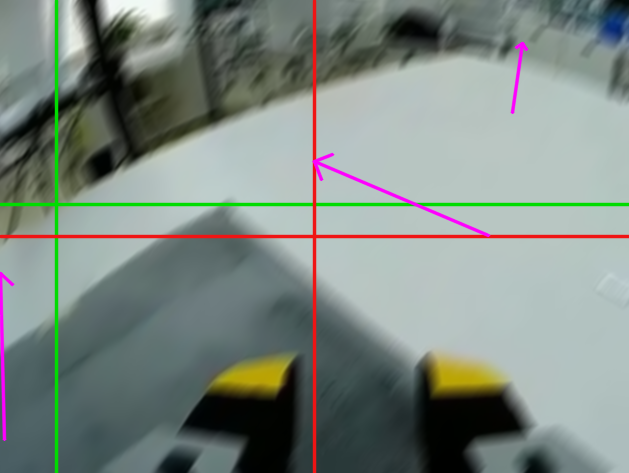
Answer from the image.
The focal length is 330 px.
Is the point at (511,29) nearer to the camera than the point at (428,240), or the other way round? The point at (428,240)
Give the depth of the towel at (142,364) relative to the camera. About 16.8 centimeters
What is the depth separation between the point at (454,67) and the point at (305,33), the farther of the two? About 207.8 centimeters
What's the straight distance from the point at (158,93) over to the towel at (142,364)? About 299.6 centimeters
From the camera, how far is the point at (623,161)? About 26.1 centimeters
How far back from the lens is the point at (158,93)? About 252.7 centimeters
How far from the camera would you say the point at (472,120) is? About 35.8 centimeters
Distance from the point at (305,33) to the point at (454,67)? About 259.3 centimeters
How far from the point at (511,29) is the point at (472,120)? About 228.4 centimeters
